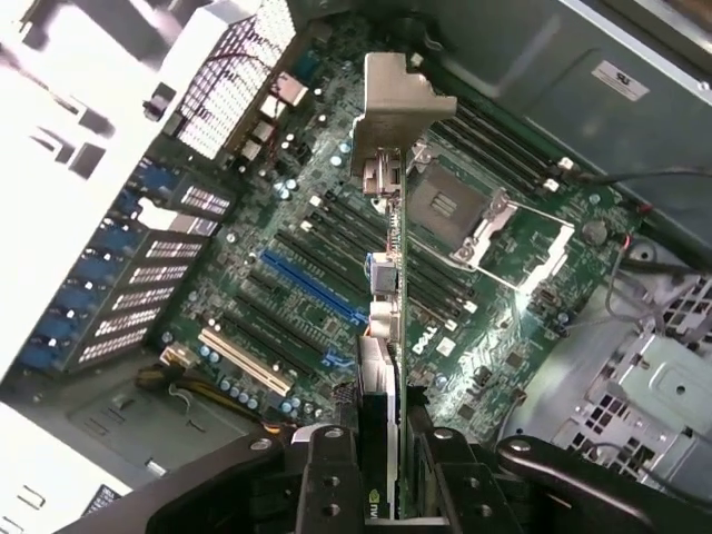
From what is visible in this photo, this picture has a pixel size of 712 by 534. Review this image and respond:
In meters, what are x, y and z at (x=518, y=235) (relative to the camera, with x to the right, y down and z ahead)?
(0.135, -0.030, 0.359)

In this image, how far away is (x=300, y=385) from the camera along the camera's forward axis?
1.200ft

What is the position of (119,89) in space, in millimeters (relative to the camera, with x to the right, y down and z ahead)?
(-204, -159, 376)

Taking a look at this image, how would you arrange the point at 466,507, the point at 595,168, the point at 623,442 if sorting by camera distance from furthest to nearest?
the point at 595,168, the point at 623,442, the point at 466,507

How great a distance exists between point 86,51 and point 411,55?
279 mm

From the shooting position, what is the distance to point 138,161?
214mm

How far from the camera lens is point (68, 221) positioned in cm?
21.4

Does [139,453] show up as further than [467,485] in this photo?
Yes

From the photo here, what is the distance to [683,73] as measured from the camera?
20.9 cm

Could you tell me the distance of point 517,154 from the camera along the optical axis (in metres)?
0.352

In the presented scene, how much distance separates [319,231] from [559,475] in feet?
0.945

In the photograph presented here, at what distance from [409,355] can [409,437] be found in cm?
24.4

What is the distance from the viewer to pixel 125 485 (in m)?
0.226

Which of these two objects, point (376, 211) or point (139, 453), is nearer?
point (139, 453)

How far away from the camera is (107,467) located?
0.229m

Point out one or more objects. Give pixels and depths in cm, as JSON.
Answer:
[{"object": "gpu", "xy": [381, 379], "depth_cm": 14.3}]

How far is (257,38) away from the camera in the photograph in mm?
273

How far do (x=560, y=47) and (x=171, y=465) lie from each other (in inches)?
13.33
